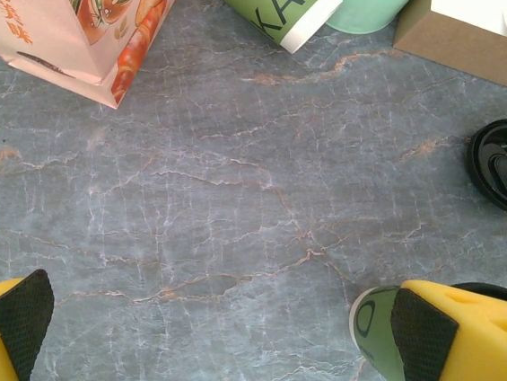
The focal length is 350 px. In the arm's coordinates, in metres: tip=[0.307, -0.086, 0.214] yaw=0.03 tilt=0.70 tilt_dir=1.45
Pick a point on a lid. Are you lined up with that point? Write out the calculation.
Lid: at (487, 145)
Where the gripper would land if lowered vertically: (192, 267)
Offset right in the picture ≈ 0.280 m
Offset up in the picture ≈ 0.109 m
Picture right, in the arm's axes = (cos(yaw), sin(yaw)) = (cos(0.03), sin(0.03)) = (1.000, 0.030)
Picture up, in the arm's axes = (-sin(yaw), cos(yaw)) = (-0.030, 1.000)
Move = offset right × picture right + offset up × picture up = 0.280 × (1.000, 0.030) + 0.109 × (-0.030, 1.000) = (0.277, 0.117) m
Target = tip + move = (0.307, -0.086) + (0.277, 0.117) = (0.584, 0.031) m
Distance to move = √(0.277² + 0.117²) = 0.301 m
Lined up (within 0.02 m)? 0.301 ≥ 0.02, so no
